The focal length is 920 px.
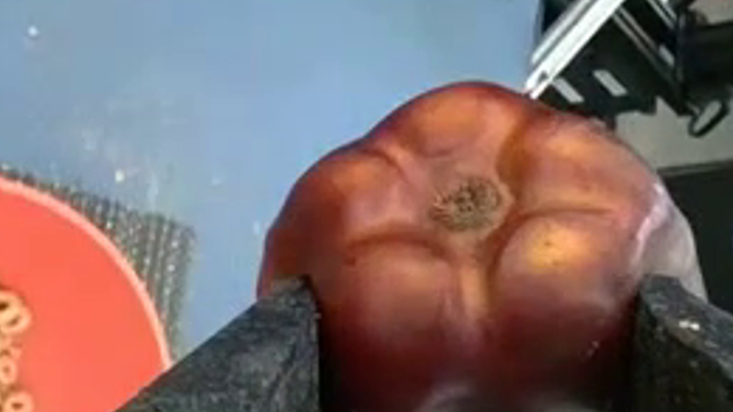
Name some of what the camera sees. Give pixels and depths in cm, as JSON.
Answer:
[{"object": "fruit", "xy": [472, 320], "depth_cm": 9.4}]

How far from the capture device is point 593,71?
2.637ft

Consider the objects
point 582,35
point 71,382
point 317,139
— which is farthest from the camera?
point 582,35

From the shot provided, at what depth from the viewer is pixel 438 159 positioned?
10.3cm

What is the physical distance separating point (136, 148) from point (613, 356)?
0.32 m

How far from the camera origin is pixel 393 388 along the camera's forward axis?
9.5 cm

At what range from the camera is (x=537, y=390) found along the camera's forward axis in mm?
96

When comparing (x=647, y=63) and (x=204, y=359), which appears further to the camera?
(x=647, y=63)

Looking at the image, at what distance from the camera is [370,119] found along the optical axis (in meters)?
0.51

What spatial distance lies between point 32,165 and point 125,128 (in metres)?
0.05

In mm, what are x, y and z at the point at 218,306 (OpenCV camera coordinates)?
(-67, 45, 419)

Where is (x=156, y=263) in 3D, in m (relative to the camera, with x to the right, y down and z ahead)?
(-0.089, 0.024, 0.393)

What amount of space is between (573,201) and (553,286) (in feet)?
0.04

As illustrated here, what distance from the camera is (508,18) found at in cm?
63.9

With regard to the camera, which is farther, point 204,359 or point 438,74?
point 438,74

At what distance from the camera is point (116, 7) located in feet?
1.28

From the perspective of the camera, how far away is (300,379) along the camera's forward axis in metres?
0.09
